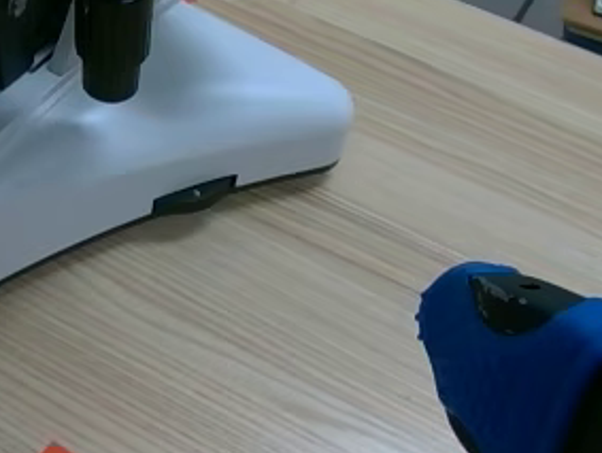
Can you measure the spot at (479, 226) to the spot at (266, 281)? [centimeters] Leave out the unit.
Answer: 11.4
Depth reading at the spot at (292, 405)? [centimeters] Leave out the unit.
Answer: 33.2
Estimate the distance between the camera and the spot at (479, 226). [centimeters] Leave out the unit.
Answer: 41.8
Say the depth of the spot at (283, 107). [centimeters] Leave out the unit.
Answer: 37.3
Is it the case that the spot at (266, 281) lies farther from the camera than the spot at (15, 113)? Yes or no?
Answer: Yes
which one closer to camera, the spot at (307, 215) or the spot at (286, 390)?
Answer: spot at (286, 390)
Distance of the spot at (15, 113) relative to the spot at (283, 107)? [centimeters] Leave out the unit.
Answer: 11.9
